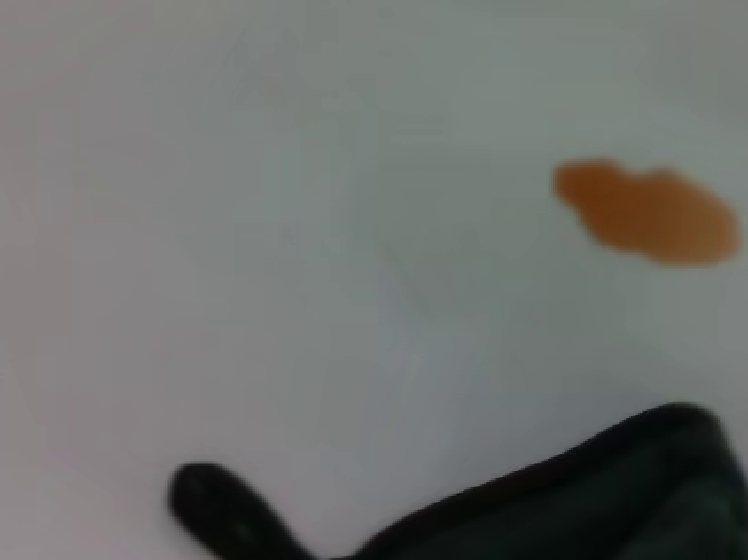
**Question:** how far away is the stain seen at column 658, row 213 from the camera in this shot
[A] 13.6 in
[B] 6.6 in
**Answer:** A

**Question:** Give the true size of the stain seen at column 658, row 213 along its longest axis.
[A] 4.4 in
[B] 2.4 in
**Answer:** B

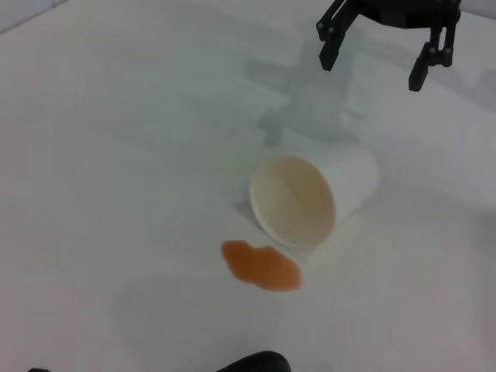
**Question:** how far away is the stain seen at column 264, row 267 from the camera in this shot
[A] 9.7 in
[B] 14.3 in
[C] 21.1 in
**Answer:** B

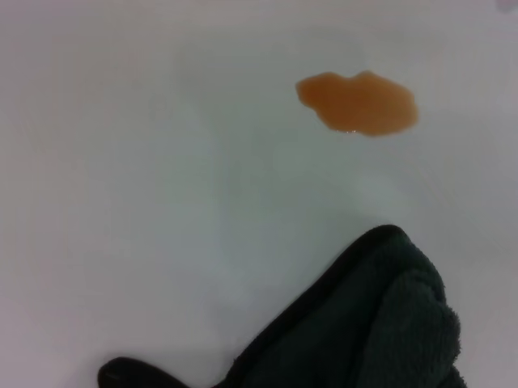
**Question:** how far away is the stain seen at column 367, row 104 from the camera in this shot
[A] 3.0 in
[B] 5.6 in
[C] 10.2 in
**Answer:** C

